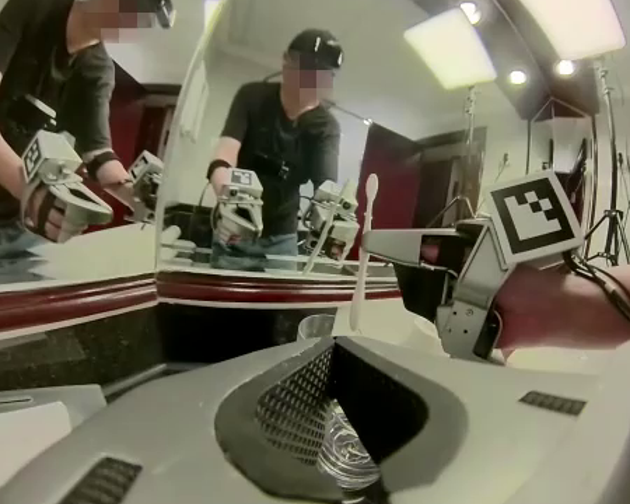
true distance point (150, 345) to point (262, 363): 23.5 cm
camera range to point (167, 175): 19.3 cm
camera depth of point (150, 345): 21.4 cm
